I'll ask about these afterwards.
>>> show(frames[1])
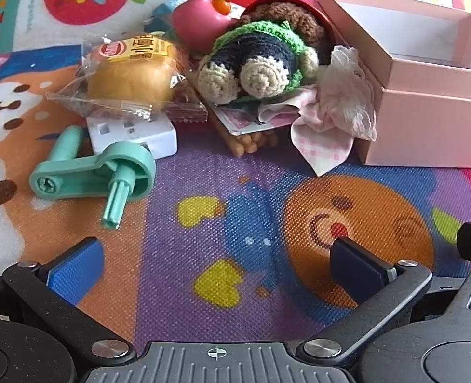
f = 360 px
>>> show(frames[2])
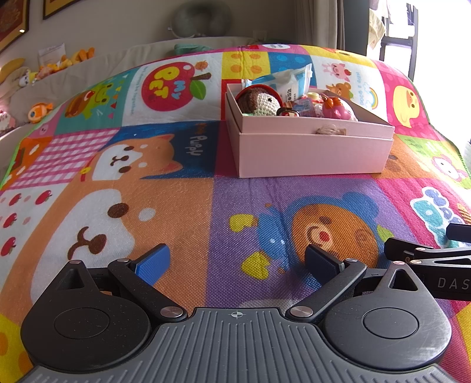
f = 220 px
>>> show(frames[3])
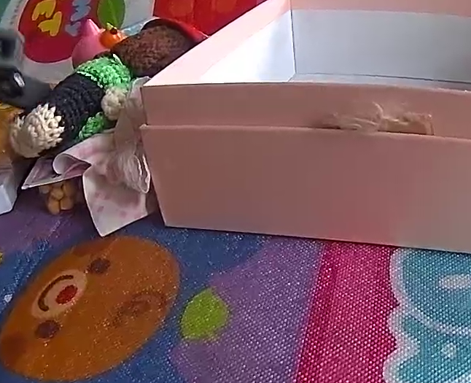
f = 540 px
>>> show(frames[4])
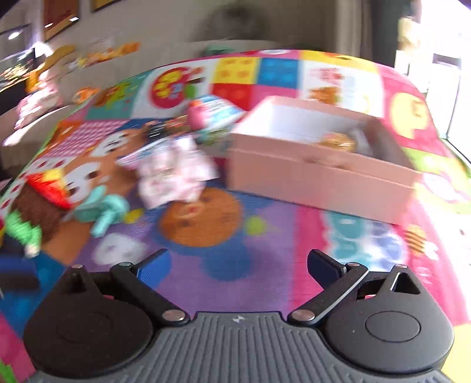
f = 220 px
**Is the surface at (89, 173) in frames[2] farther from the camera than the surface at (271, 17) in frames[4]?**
no

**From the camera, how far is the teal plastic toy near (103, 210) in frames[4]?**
18.9 cm

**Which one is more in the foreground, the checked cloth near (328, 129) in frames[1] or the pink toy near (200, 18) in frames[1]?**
the checked cloth

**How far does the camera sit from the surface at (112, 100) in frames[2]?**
38.8 cm

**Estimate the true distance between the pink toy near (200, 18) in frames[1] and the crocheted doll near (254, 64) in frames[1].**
9.9 cm

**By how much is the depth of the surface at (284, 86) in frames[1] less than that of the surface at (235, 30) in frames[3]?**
11.6 cm

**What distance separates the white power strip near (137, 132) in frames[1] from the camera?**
19.7 cm

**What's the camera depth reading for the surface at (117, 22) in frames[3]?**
50.3 cm

